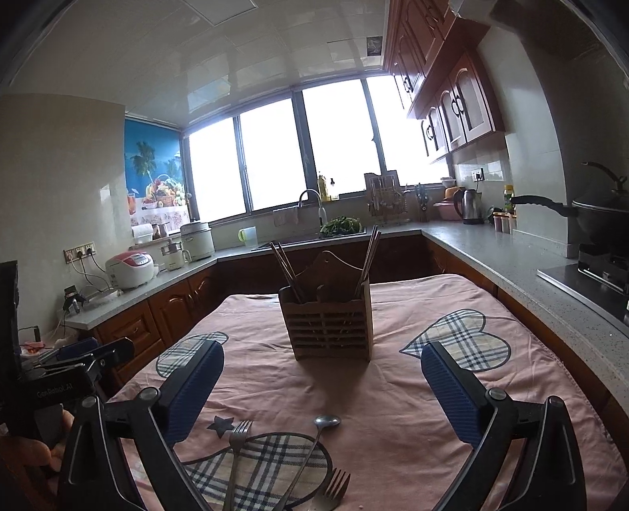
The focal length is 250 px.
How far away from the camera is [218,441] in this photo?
9.49 inches

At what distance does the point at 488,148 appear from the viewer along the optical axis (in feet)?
3.769

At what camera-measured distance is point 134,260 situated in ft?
3.802

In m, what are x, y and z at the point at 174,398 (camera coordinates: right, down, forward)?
(-0.048, 0.047, 0.063)

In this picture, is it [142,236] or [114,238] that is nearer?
[114,238]

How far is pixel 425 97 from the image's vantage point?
1.275 metres

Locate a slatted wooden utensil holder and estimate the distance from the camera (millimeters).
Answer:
(329, 320), 395 millimeters

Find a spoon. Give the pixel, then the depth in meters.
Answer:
(327, 420), 0.266 meters

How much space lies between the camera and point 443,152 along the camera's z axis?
1.383 meters

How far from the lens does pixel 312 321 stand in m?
0.406

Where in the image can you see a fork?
[236,449]

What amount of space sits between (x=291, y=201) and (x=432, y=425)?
2236mm

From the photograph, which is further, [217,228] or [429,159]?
[217,228]

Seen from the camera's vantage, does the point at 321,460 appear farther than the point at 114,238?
No

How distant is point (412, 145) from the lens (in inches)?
77.78

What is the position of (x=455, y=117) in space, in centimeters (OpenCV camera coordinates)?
(77.8, -79.4, 105.9)

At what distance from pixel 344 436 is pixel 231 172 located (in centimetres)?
255.1

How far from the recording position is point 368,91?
6.342 ft

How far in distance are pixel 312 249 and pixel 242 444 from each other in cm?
136.0

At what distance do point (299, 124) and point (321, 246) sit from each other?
1.345m
